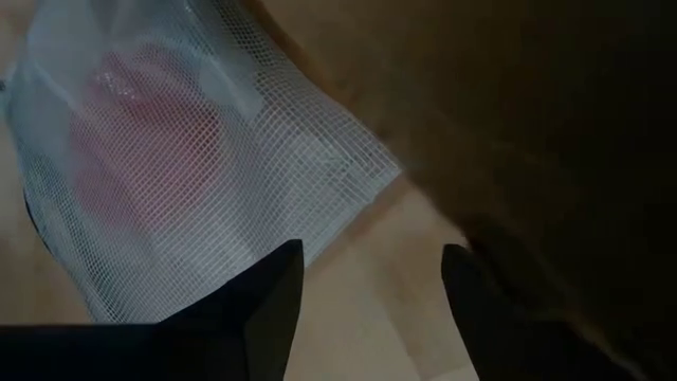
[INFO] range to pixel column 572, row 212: 132 mm
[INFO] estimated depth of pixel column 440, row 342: 155 mm
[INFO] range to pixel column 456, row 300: 101 mm
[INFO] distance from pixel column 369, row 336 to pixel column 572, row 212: 105 mm
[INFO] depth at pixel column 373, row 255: 170 mm
